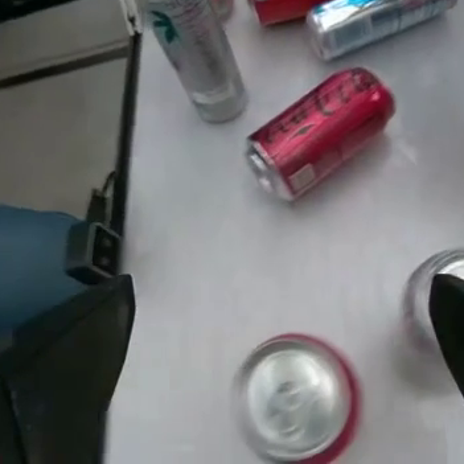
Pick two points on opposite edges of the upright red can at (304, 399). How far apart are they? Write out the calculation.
Physical size ≈ 5.9 cm
Edges: (237, 399), (358, 399)
Size in the image = 358 − 237 = 121 px
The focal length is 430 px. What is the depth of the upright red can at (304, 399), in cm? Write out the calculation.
Depth = focal length × physical size / size in the image = 430 × 5.9 / 121 = 21.0 cm
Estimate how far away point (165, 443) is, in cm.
33.6
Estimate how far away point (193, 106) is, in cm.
47.1
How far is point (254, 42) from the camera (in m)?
0.484
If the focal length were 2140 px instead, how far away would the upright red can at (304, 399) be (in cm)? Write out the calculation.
Depth = focal length × physical size / size in the image = 2140 × 5.9 / 121 = 104.3 cm
